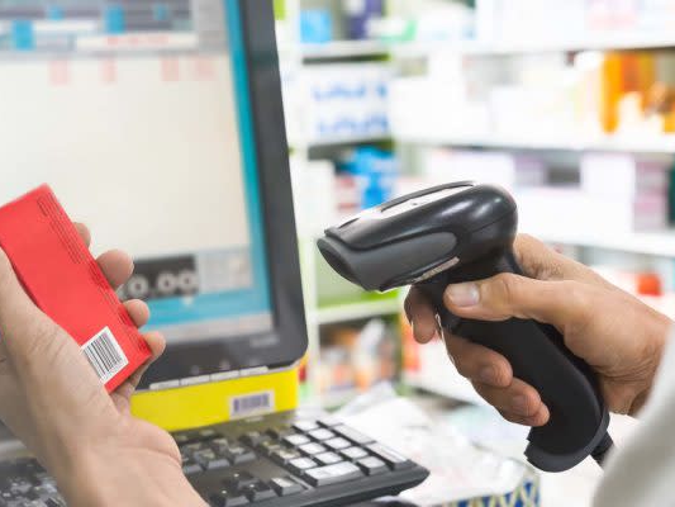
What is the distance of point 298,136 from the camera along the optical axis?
402 cm

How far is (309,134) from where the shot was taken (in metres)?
4.08

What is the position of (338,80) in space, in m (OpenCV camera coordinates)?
(0.00, -0.67, 4.13)

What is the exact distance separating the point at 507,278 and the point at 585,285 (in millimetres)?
101

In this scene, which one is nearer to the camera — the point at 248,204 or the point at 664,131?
the point at 248,204

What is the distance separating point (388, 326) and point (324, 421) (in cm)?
363

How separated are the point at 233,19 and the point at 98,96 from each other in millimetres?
141

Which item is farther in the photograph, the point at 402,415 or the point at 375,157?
the point at 375,157

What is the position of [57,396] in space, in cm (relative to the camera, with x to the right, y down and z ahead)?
(-17, 9, 67)

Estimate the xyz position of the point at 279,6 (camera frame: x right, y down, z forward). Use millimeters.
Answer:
(-206, -870, 3785)

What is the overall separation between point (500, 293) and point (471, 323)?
6 centimetres

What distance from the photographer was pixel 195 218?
38.0 inches

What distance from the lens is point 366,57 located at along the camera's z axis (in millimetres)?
4428

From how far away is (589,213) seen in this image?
11.4 ft

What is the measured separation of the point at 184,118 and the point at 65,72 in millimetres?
110

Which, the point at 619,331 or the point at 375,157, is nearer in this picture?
the point at 619,331

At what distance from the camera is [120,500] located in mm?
668

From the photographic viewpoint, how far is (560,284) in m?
0.86

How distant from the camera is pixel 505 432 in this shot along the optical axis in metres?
3.64

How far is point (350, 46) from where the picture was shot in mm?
4191

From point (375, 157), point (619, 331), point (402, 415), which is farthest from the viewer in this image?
point (375, 157)

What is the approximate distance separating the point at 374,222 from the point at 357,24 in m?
3.68

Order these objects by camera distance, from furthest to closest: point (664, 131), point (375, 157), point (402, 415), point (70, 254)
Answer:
point (375, 157)
point (664, 131)
point (402, 415)
point (70, 254)
